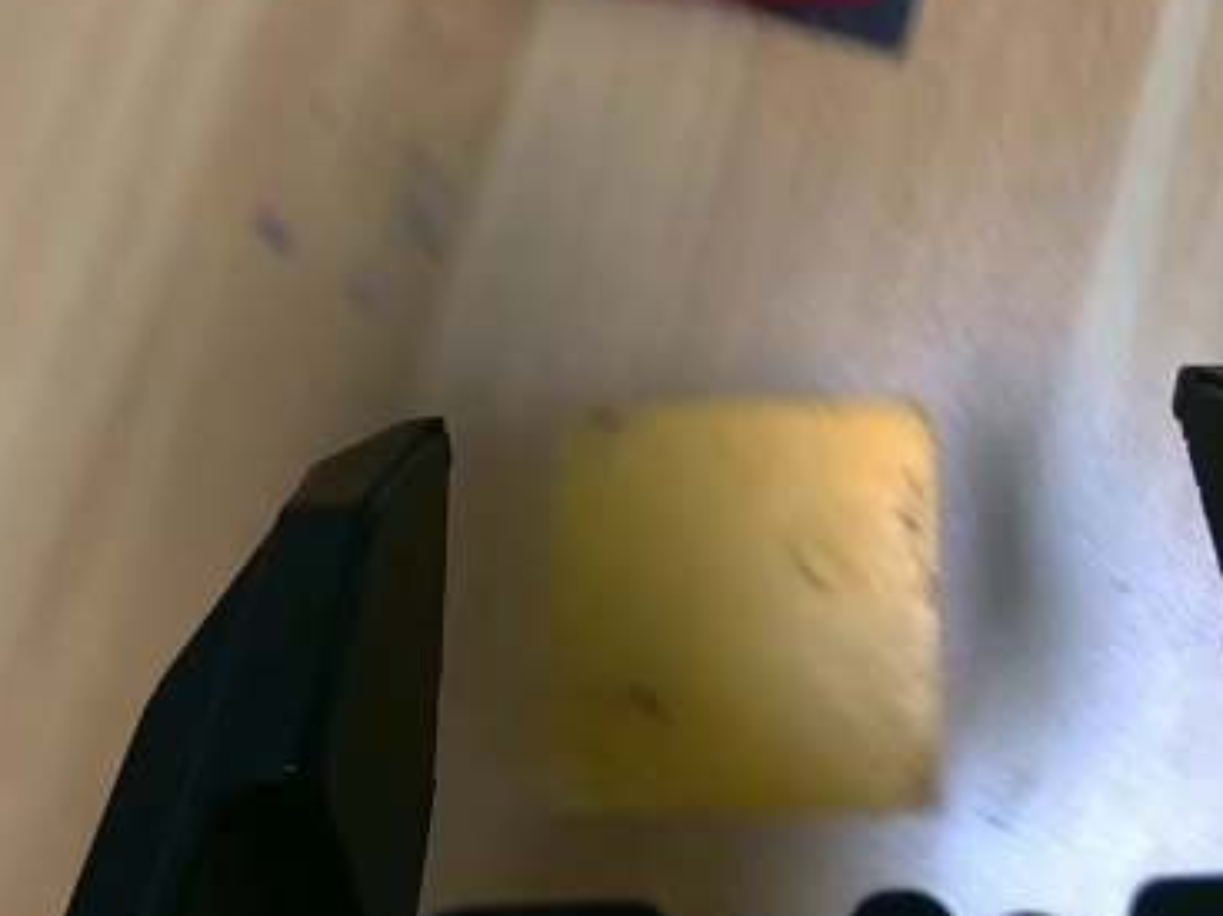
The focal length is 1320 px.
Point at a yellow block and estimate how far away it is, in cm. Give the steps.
Position in the image: (741, 544)
Opposite edges: (746, 404), (746, 811)
Size in pixels = 811 − 404 = 407 px
True size ≈ 4.0 cm
Distance = focal length × true size / size in pixels = 1320 × 4.0 / 407 = 13.0 cm
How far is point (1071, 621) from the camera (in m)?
0.170
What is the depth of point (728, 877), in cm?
16.6
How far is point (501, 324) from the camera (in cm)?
17.7
